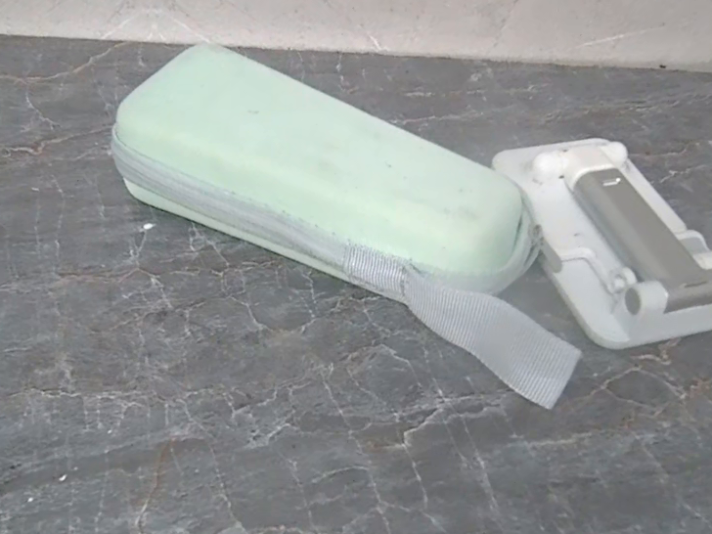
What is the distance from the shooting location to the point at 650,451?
0.209m

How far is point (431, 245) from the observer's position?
22.3 centimetres

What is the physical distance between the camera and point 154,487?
0.638 feet

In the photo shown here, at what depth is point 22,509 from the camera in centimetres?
18.8

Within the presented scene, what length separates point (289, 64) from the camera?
0.392 metres

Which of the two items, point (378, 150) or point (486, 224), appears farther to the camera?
point (378, 150)

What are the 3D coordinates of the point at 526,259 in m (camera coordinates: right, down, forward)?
(0.063, -0.002, 0.246)

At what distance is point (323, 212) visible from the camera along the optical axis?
246mm

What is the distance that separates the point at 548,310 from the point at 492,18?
239 millimetres

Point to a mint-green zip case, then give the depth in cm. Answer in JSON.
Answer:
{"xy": [320, 193], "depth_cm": 24.7}

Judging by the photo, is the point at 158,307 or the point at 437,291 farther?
the point at 158,307

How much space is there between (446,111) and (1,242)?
21.8cm

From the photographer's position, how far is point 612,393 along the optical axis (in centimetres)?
22.5

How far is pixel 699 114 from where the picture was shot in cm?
36.1

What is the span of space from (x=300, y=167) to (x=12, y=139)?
6.24 inches

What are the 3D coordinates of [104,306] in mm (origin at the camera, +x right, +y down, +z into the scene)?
(-94, 15, 246)

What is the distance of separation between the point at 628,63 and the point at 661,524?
12.95 inches

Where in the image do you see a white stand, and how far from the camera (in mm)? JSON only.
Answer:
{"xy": [628, 242], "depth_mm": 253}
